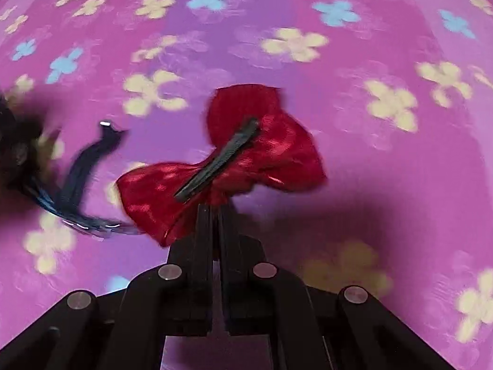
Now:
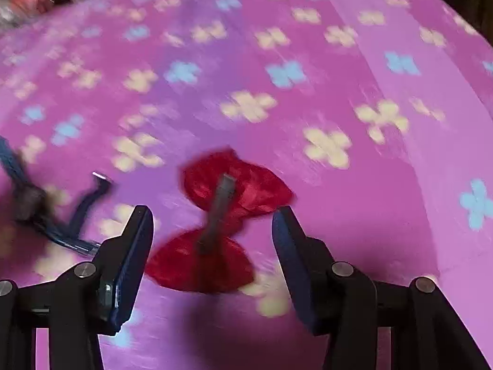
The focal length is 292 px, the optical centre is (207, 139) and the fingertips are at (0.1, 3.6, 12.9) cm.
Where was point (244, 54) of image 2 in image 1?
out of view
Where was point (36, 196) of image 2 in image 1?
[24, 150]
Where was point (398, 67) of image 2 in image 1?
[454, 26]
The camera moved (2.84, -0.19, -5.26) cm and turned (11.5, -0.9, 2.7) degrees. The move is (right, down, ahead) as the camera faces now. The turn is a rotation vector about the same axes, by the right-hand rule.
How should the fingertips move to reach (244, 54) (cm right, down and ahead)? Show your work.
Same point in image 1: out of view, so can't triangulate
Depth ≈ 31.3 cm
Right of the camera ≈ 4.1 cm
Down from the camera ≈ -9.4 cm
Offset = (right, down, depth) - fingertips = (4.1, -9.4, 31.3) - (0.1, 3.6, 12.9) = (4.0, -13.0, 18.4) cm
Between the fingers? no
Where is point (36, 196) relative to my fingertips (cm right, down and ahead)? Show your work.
Same point in image 1: (24, 150)
Lens distortion: too large to triangulate
Depth ≈ 23.3 cm
Right of the camera ≈ -15.9 cm
Down from the camera ≈ 5.2 cm
Offset = (right, down, depth) - fingertips = (-15.9, 5.2, 23.3) - (0.1, 3.6, 12.9) = (-16.0, 1.6, 10.4) cm
Between the fingers? no
